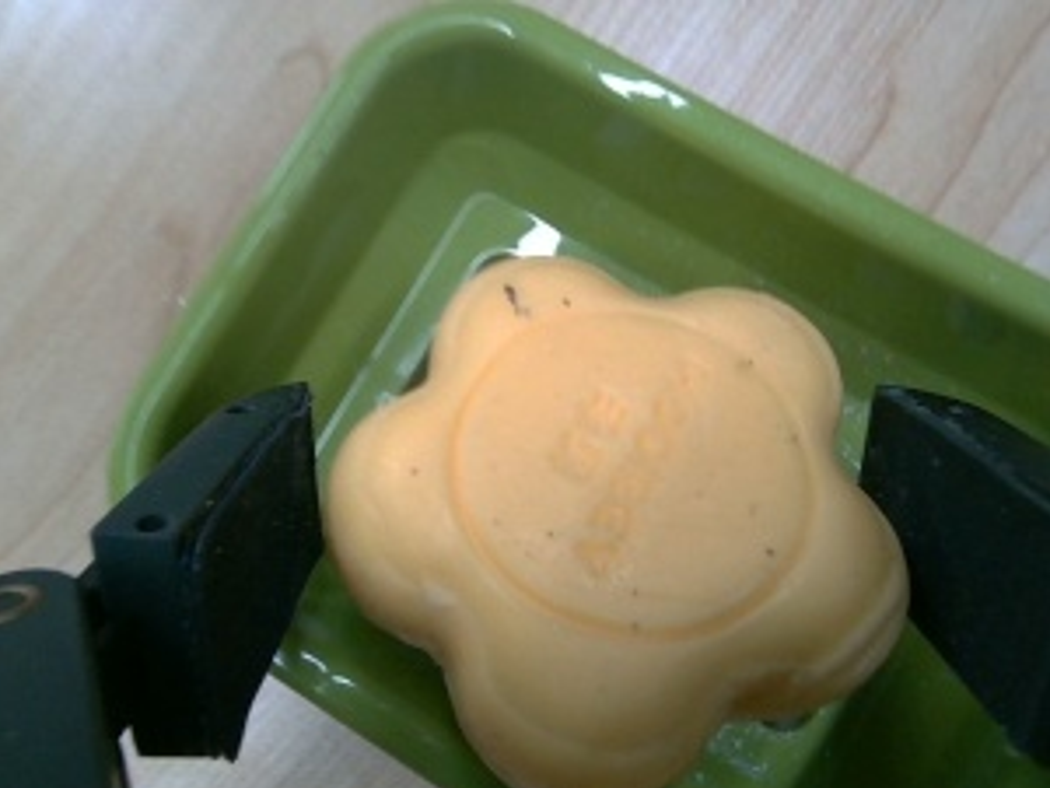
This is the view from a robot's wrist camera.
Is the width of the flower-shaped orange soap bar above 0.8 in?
Yes
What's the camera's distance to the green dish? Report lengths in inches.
~4 in
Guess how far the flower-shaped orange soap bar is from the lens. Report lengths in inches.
~3 in
